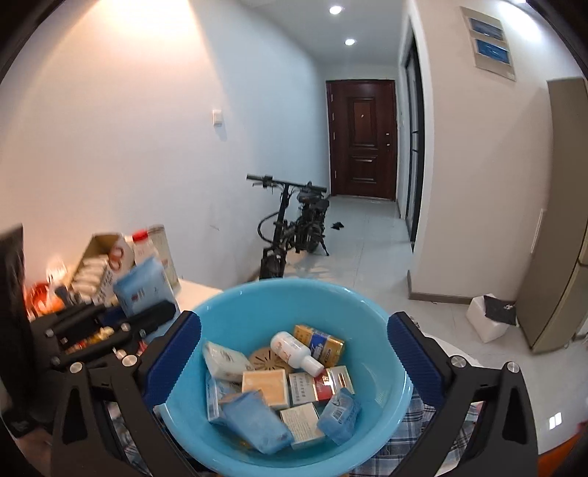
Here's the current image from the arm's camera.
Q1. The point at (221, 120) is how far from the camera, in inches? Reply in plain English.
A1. The point at (221, 120) lies at roughly 47 in from the camera.

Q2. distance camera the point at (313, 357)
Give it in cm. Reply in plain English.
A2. Looking through the camera, the point at (313, 357) is about 33 cm away.

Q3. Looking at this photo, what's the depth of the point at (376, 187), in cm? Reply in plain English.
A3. Relative to the camera, the point at (376, 187) sits at a depth of 362 cm.

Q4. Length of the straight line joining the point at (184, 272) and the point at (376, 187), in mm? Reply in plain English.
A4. The point at (376, 187) lies at a distance from the point at (184, 272) of about 3413 mm.

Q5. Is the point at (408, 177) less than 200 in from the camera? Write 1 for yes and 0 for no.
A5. 1

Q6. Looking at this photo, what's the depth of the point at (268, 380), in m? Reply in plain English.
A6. The point at (268, 380) lies at roughly 0.26 m from the camera.

